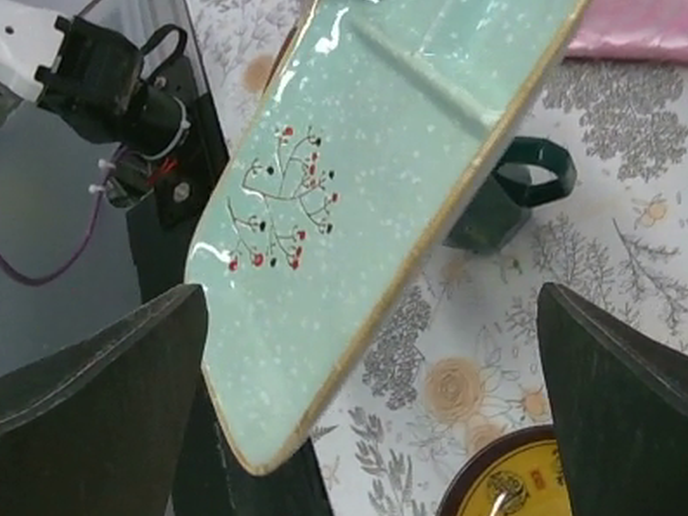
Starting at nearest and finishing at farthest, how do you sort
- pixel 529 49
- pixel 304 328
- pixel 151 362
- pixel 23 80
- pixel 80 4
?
pixel 151 362
pixel 529 49
pixel 304 328
pixel 23 80
pixel 80 4

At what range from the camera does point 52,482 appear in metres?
0.08

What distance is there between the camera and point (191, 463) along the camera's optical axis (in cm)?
52.7

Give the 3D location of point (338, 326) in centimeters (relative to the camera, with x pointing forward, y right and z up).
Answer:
(23.8, -0.2, -2.3)

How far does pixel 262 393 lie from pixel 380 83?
0.12 metres

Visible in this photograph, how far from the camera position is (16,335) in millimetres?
715

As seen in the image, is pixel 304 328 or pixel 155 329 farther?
pixel 304 328

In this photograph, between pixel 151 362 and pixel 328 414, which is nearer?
pixel 151 362

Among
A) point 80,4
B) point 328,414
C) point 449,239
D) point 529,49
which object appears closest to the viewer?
point 529,49

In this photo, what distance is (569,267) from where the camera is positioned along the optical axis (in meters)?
0.41

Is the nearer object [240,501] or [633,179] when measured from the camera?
[633,179]

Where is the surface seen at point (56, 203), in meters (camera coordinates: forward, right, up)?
(0.753, -0.313, 0.060)

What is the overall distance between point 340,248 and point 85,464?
163mm

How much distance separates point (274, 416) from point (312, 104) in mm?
123

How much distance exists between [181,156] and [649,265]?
43.3 cm

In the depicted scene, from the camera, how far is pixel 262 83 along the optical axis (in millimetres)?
621

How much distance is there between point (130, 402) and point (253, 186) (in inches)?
7.67

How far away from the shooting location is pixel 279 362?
0.842 ft

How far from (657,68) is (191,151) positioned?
0.41 m

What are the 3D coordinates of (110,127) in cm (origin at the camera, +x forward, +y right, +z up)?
(58.6, -20.0, 11.2)

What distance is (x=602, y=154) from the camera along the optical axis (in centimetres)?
41.8

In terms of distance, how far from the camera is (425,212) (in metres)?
0.22

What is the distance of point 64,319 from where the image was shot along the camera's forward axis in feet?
2.22
